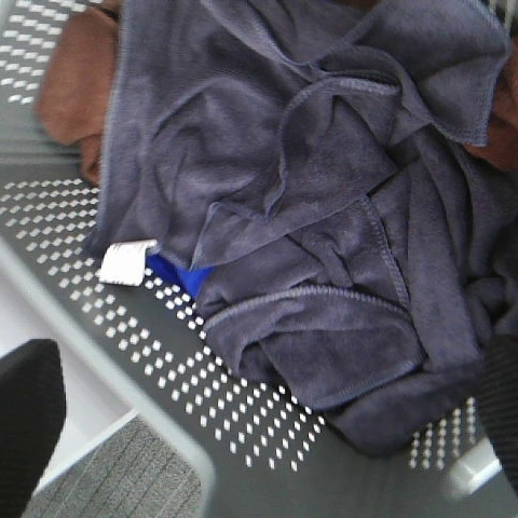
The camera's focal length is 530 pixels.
Question: Where is the brown cloth at (75, 87) vertically relative to where my hand is pointing, in the wrist camera image? Answer in cm. Just the number. Use signs: + is down.
Answer: -3.6

Question: What is the projected distance from the fingertips to the brown cloth at (75, 87) along the approach direction? Answer in cm. Just the number.
Answer: 28.2

Question: Quick one: fingertip distance to the grey perforated basket at (59, 206)? Answer in cm. Just the number.
Answer: 28.9

Question: how far is the small white tag at (125, 262) off the gripper centerline, left or right? Answer in cm. Just the number. Use signs: + is right.
Answer: -8.7

Question: What's the approach distance from the fingertips to the towel at (307, 216)? Answer in cm. Just the number.
Answer: 22.3

Question: In 3D, how far are the fingertips from the blue cloth at (182, 278)? Answer in cm. Just the number.
Answer: 25.3

Question: How far in the gripper's pointing direction does the small white tag at (125, 262) lie beyond the fingertips? Answer in cm. Just the number.
Answer: 20.1

